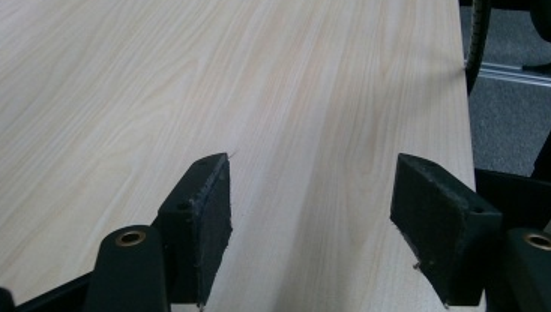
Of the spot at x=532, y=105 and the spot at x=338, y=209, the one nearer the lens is the spot at x=338, y=209.
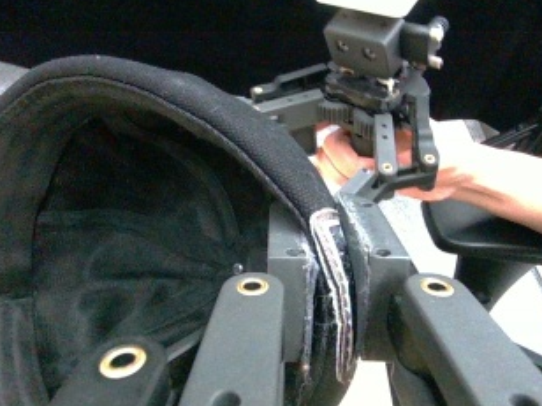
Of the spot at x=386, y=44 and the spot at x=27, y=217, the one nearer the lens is the spot at x=27, y=217.
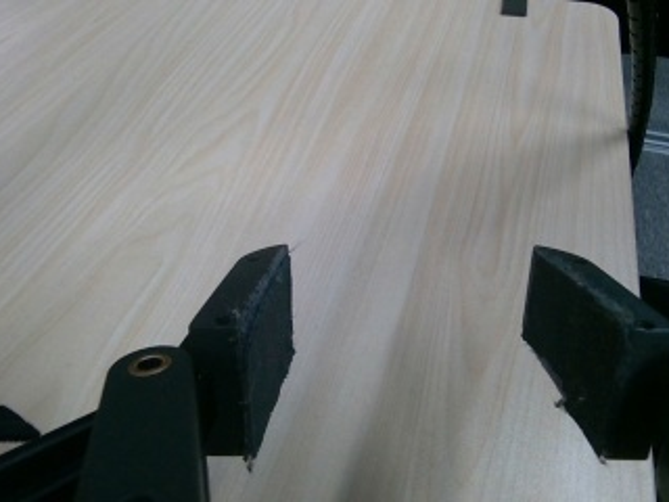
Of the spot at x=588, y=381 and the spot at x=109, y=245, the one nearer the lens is the spot at x=588, y=381.
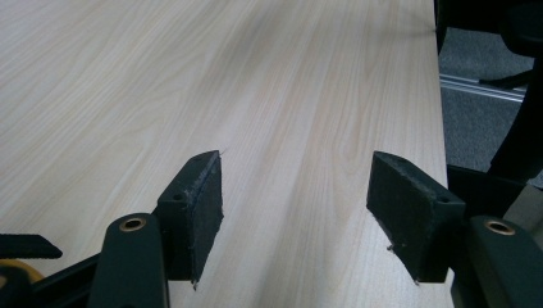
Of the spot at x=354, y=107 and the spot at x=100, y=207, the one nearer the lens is the spot at x=100, y=207.
